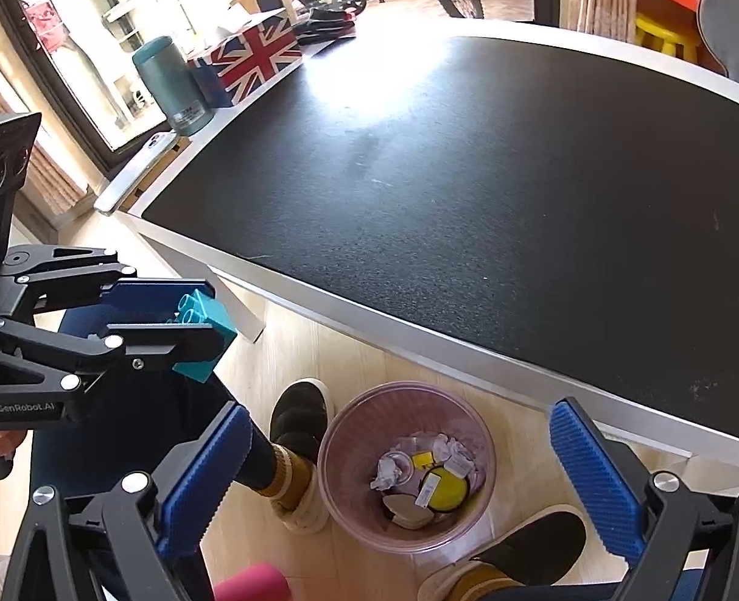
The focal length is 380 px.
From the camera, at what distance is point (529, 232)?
0.753 feet

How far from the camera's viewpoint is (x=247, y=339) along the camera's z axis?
0.780m

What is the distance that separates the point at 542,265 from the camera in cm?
21.4

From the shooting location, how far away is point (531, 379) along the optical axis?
192 millimetres

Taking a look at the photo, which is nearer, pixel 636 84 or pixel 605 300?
pixel 605 300

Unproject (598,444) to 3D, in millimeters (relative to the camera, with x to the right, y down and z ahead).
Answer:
(59, 38, 80)

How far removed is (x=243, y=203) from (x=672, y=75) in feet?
1.786

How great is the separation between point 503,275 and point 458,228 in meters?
0.048

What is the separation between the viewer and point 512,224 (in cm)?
23.6

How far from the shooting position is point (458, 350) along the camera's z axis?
21.0cm

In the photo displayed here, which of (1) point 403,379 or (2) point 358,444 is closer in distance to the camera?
(2) point 358,444

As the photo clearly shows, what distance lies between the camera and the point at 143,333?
0.132 meters

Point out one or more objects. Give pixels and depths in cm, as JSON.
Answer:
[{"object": "brick", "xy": [217, 313], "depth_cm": 16.4}, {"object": "union jack box", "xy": [252, 59], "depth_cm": 45.8}, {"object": "bin", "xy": [338, 492], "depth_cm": 42.9}]

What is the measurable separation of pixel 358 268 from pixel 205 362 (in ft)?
0.417

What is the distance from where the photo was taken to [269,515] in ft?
1.942

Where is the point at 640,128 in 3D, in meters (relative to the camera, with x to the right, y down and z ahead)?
(0.253, -0.165, 0.258)

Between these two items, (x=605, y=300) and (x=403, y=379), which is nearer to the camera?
(x=605, y=300)

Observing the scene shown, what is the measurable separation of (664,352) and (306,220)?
0.877 feet
